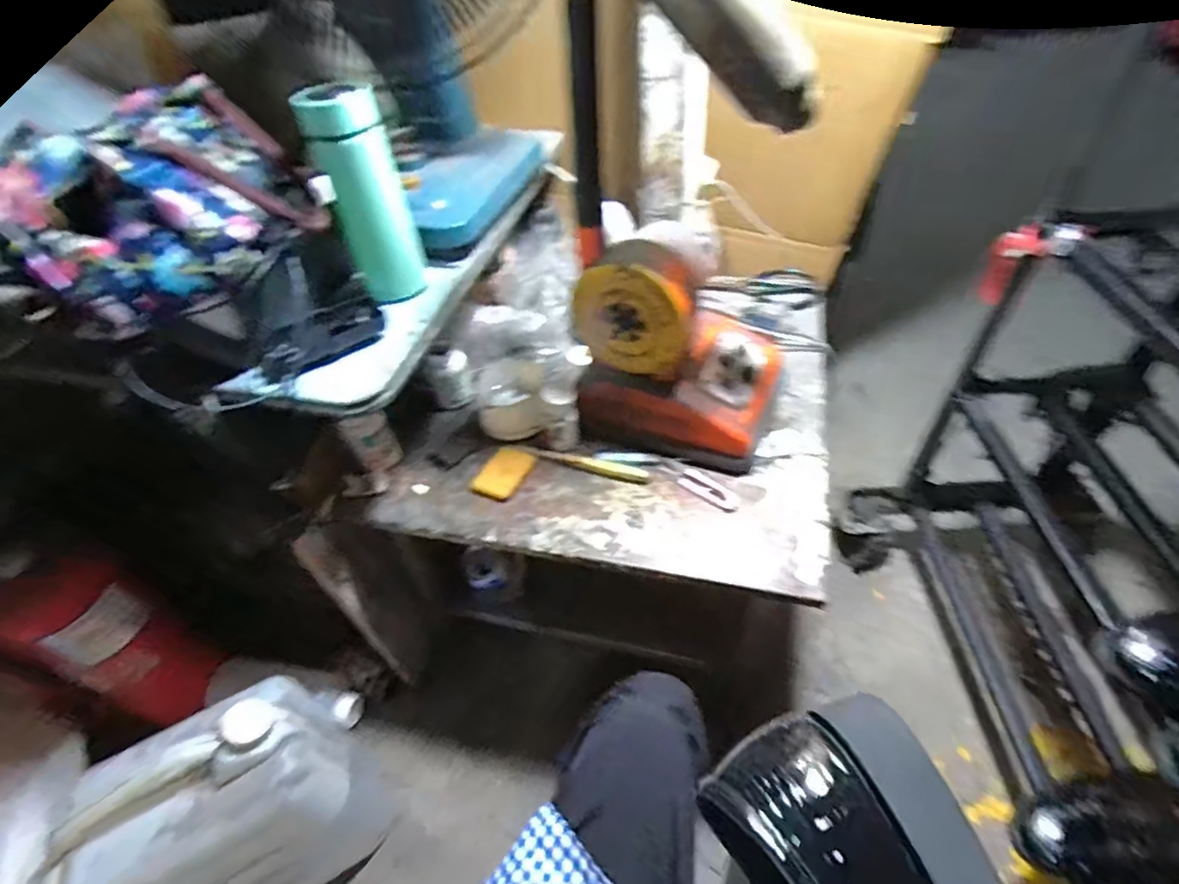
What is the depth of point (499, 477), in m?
0.691
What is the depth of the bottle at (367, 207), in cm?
57.7
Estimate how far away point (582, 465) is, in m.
0.689
